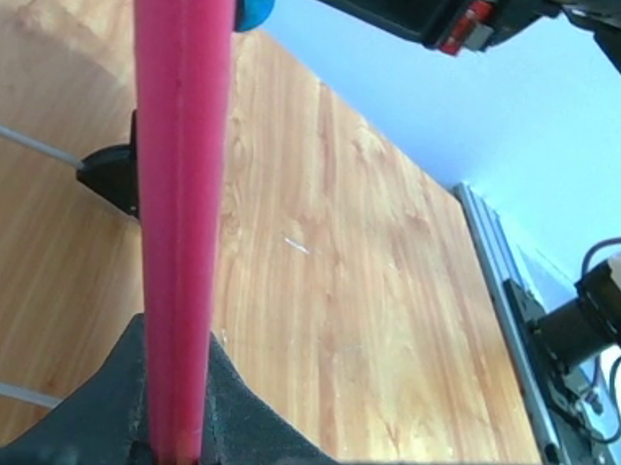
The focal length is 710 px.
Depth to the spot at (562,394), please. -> 30.6 in
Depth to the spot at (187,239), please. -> 2.6 in
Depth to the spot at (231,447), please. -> 3.1 in
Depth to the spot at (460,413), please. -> 23.4 in
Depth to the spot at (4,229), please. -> 13.0 in
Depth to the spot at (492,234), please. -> 39.6 in
